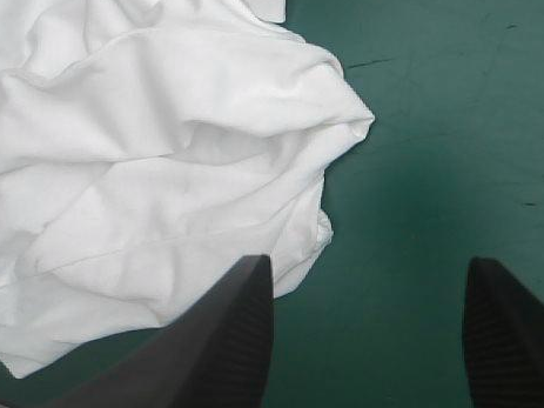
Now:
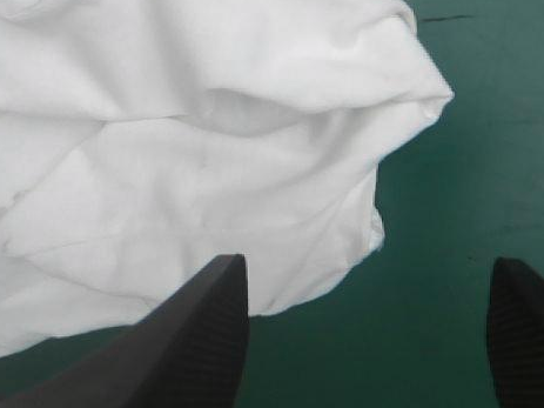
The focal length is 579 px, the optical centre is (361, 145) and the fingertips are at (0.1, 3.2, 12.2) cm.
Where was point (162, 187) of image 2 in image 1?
[156, 208]
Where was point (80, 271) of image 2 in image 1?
[94, 279]
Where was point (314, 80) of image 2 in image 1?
[264, 111]
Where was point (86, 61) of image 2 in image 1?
[96, 115]
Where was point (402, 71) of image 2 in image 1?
[332, 101]
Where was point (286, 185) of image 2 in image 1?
[250, 197]
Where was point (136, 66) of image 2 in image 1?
[134, 116]
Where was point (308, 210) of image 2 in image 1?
[268, 213]
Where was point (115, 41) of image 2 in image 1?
[117, 98]
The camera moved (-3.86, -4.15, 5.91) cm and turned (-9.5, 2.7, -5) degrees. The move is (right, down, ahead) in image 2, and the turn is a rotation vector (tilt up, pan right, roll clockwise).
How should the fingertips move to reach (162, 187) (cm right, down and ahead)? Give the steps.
Same point in image 1: (156, 208)
Lens distortion: small
Corrected for the turn = (156, 208) rotated by (9.5, -2.7, 5) degrees = (125, 92)
Parallax in y = 92 − 187 = -95 px
Pixels from centre = 92 − 145 = -53 px
Depth = (focal length × move down − pixels from centre × move ahead) / parallax = (579 × (-4.15) − (-53) × 5.91) / (-95) = (-2402.85 − (-313.23)) / (-95) = -2089.62 / (-95) = 22.0 cm
Right of the camera = (x − centre x) × depth / focal length = (162 − 361) × 22.0 / 579 = -7.6 cm
Down from the camera = (y − centre y) × depth / focal length = (187 − 145) × 22.0 / 579 = 1.6 cm
Offset = (right, down, depth) − fingertips = (-7.6, 1.6, 22.0) − (0.1, 3.2, 12.2) = (-7.7, -1.6, 9.8) cm
Would closing now pinch that exact spot? no
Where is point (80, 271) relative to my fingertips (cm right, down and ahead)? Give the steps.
Same point in image 1: (94, 279)
Lens distortion: small
Corrected for the turn = (94, 279) rotated by (9.5, -2.7, 5) degrees = (60, 158)
Parallax in y = 158 − 271 = -113 px
Pixels from centre = 158 − 145 = 13 px
Depth = (focal length × move down − pixels from centre × move ahead) / parallax = (579 × (-4.15) − 13 × 5.91) / (-113) = (-2402.85 − 76.83) / (-113) = -2479.68 / (-113) = 21.9 cm
Right of the camera = (x − centre x) × depth / focal length = (80 − 361) × 21.9 / 579 = -10.6 cm
Down from the camera = (y − centre y) × depth / focal length = (271 − 145) × 21.9 / 579 = 4.8 cm
Offset = (right, down, depth) − fingertips = (-10.6, 4.8, 21.9) − (0.1, 3.2, 12.2) = (-10.7, 1.6, 9.7) cm
Would closing now pinch that exact spot? no
